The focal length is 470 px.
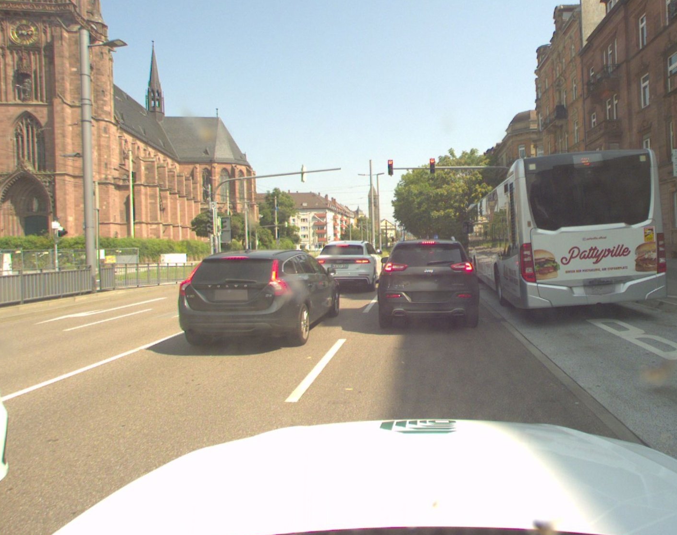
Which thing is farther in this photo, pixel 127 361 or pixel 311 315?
pixel 311 315

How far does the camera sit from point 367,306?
11601 mm

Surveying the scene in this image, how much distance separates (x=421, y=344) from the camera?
788 centimetres

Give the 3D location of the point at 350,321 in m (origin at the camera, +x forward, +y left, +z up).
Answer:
(9.35, -0.32, -1.05)

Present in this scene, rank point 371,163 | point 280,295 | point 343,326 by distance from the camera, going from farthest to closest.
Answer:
point 371,163 → point 343,326 → point 280,295

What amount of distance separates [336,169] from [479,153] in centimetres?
4843

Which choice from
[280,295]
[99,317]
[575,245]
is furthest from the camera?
[99,317]

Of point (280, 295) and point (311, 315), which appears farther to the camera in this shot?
point (311, 315)

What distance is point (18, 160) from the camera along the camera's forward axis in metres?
63.8

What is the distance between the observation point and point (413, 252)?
26.0 ft

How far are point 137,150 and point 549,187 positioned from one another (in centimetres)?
8687

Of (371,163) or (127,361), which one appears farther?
(371,163)

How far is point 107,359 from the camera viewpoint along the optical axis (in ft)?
23.3

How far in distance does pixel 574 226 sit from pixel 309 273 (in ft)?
15.3

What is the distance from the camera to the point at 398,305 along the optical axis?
7.87 meters

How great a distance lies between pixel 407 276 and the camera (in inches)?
310

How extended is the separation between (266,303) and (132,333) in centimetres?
379

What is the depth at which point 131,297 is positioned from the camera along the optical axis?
18051mm

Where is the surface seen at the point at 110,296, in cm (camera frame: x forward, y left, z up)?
(1750, 758, -93)

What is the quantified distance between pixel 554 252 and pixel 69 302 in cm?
1448

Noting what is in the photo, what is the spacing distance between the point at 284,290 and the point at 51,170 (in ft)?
227

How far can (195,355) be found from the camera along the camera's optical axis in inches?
276

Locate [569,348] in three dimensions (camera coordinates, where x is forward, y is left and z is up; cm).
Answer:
(613, -323, -112)
